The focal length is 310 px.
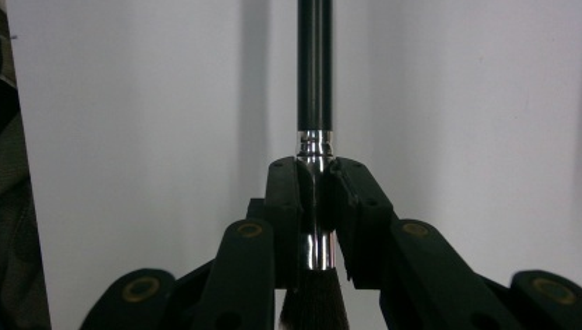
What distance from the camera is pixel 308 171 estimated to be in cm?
8.7

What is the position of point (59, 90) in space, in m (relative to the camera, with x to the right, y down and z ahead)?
(-0.099, -0.032, 0.128)

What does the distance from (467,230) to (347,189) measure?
4.88 inches

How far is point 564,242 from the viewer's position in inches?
6.94

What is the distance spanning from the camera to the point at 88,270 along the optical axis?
138mm

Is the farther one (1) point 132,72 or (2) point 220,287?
(1) point 132,72

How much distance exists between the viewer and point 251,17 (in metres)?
0.14

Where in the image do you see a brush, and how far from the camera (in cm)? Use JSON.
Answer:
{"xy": [315, 74], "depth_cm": 8.5}

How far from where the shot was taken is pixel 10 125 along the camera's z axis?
167 mm

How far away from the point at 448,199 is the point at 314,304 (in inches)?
4.41

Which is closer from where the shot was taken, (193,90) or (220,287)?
(220,287)

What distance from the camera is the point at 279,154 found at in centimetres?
14.5

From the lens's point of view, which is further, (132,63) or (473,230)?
(473,230)

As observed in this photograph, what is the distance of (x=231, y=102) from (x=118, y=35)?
0.06 m

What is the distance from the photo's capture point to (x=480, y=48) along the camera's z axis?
0.15 m

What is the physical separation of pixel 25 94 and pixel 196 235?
0.09m

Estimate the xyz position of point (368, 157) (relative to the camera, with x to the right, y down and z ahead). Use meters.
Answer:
(0.039, -0.004, 0.152)

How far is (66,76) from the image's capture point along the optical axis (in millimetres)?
128
